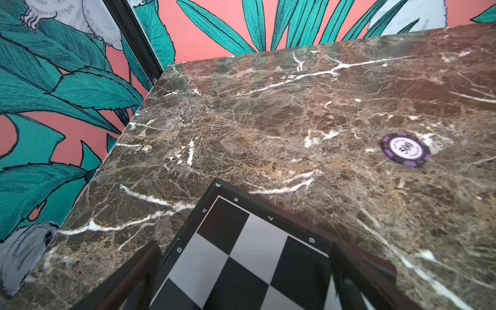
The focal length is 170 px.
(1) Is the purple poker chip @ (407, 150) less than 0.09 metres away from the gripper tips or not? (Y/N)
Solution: N
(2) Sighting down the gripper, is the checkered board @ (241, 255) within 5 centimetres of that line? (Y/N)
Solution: Y
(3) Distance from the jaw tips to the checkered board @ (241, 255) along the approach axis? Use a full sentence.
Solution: Measured along the approach axis, the fingertips are short of the checkered board @ (241, 255) by 0.016 metres.
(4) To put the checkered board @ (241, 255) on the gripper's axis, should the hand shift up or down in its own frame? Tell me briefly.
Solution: The gripper should go down.
